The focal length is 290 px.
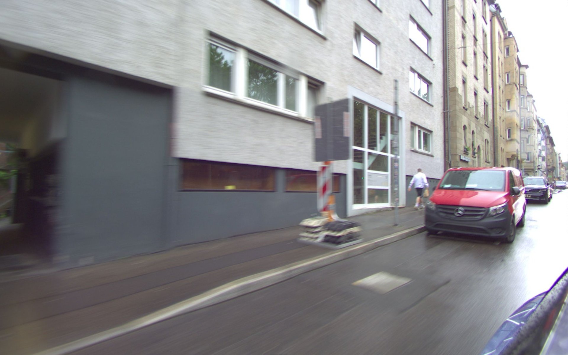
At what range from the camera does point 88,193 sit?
4.79 metres

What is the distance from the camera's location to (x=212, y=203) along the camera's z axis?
652 centimetres

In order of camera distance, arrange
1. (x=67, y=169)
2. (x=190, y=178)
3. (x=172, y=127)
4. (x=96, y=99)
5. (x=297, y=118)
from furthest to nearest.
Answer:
(x=297, y=118), (x=190, y=178), (x=172, y=127), (x=96, y=99), (x=67, y=169)

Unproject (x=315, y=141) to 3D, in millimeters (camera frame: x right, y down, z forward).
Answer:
(796, -717, 6701)

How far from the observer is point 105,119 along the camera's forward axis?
498 cm

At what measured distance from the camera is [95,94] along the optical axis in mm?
4909

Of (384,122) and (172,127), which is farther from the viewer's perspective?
(384,122)

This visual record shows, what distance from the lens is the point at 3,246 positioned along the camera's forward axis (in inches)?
291

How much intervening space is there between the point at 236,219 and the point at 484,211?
576 centimetres

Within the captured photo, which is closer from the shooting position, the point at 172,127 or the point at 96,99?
the point at 96,99

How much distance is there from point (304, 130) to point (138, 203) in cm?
507

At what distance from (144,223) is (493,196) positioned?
25.2 ft

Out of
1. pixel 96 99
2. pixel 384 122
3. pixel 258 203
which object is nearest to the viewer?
pixel 96 99

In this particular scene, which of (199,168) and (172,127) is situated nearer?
(172,127)

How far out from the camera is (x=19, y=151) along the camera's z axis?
347 inches

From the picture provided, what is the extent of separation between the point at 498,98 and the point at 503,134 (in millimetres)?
3923

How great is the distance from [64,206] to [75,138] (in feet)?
3.42

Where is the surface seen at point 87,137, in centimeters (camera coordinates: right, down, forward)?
(-316, -58, 483)

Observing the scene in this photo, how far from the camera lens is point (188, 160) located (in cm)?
617

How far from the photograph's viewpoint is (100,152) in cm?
493

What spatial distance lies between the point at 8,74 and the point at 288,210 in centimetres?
640

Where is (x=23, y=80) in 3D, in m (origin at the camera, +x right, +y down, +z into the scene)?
(-4.59, -1.62, 5.26)

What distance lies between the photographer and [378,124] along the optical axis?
14.7 meters
